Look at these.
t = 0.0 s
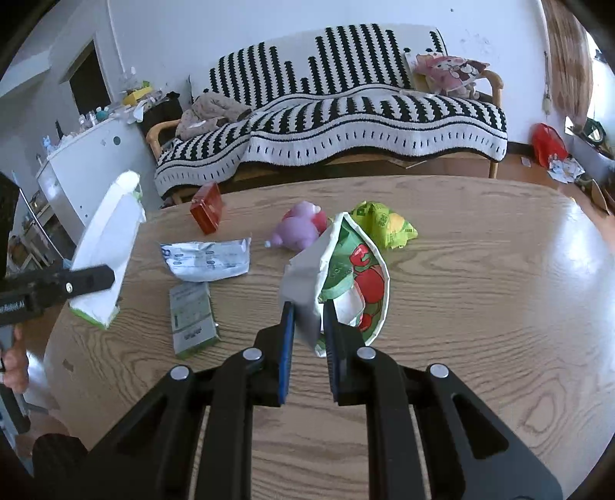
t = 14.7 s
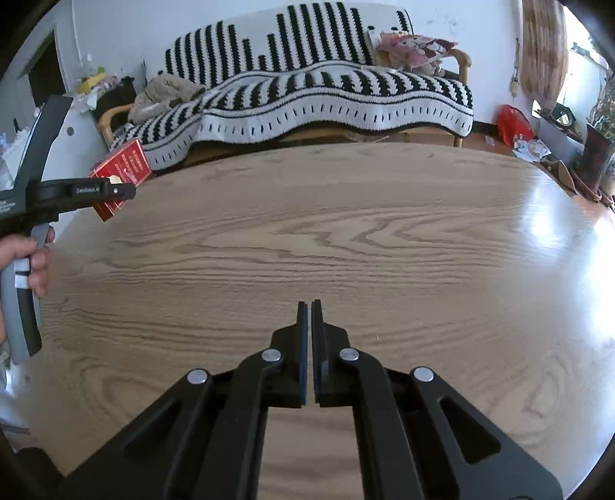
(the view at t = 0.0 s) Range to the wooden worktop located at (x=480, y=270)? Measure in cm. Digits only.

21.2

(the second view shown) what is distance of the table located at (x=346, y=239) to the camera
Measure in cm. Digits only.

21.8

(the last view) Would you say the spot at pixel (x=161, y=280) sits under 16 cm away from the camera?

No

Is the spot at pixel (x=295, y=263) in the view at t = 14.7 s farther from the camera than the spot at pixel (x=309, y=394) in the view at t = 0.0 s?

Yes

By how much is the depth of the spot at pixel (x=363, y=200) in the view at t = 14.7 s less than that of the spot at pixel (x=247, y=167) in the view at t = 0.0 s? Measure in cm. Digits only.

62.0

